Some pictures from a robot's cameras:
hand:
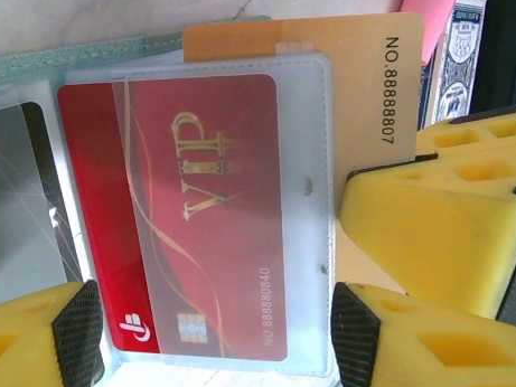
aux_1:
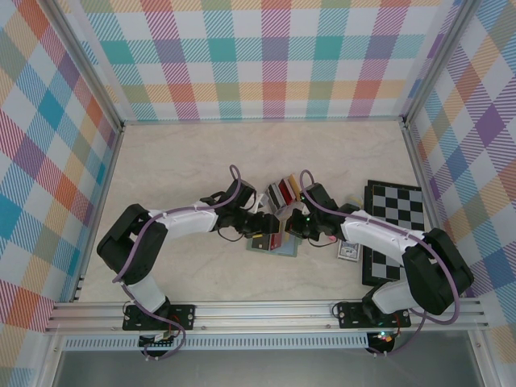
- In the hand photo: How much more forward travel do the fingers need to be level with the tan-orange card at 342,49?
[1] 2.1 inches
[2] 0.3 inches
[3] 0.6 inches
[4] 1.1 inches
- [4]
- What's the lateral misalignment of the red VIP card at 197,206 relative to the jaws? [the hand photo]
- 0.2 inches to the left
